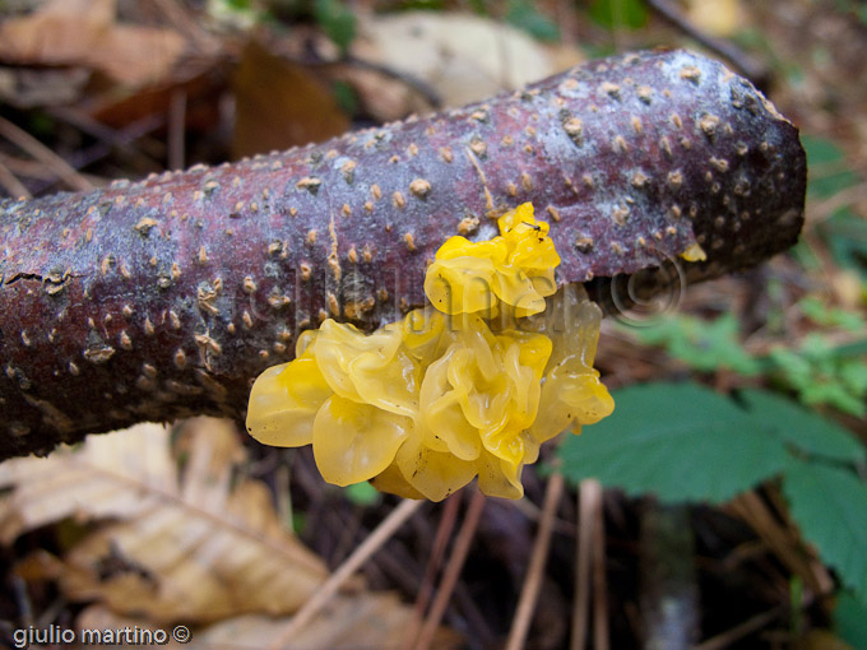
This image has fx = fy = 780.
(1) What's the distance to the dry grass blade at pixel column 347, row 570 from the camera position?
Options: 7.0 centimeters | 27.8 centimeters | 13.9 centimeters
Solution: 13.9 centimeters
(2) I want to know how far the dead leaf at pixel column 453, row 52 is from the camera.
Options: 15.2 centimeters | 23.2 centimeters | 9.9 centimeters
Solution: 23.2 centimeters
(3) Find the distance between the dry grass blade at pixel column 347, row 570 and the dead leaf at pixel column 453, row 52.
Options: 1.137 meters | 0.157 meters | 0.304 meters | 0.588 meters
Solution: 0.157 meters
